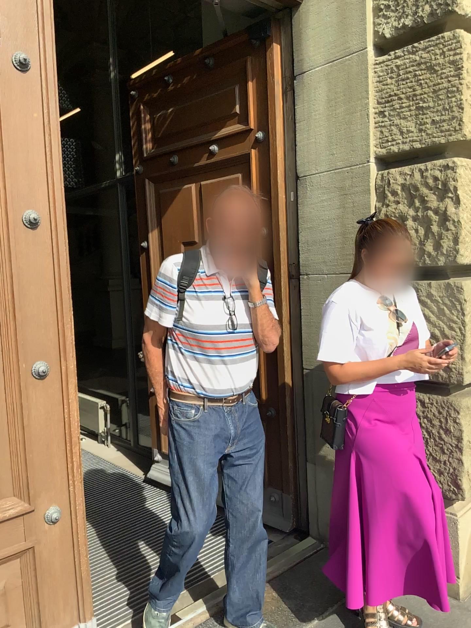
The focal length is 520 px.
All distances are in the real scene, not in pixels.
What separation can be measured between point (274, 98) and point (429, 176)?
1.00 meters

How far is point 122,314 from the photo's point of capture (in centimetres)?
452

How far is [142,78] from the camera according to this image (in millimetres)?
3471

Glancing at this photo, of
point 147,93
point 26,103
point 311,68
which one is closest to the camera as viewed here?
point 26,103

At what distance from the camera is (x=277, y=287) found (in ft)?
9.35

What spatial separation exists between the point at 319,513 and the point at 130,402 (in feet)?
7.31

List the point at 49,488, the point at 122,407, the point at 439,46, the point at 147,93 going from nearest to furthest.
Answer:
the point at 49,488 → the point at 439,46 → the point at 147,93 → the point at 122,407

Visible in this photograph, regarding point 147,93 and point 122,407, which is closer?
point 147,93

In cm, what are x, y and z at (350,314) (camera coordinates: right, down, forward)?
(44, 3, 196)

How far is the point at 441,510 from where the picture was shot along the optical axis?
2199 millimetres

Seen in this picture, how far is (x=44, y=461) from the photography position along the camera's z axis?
1.84m

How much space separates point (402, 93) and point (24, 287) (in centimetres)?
176

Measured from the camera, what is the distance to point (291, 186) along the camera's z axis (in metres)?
2.78

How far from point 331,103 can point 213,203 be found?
3.02 feet

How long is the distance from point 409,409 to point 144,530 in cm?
185

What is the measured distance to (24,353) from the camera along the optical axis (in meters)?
1.78

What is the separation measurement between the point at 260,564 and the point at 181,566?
0.33 meters

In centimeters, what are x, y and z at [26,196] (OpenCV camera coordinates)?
(-70, -37, 176)

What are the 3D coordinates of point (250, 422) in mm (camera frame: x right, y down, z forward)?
(65, 472, 2152)

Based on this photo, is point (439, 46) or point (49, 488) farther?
point (439, 46)

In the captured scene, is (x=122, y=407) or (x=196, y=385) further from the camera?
(x=122, y=407)

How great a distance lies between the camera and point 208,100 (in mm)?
3148

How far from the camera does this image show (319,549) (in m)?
2.72
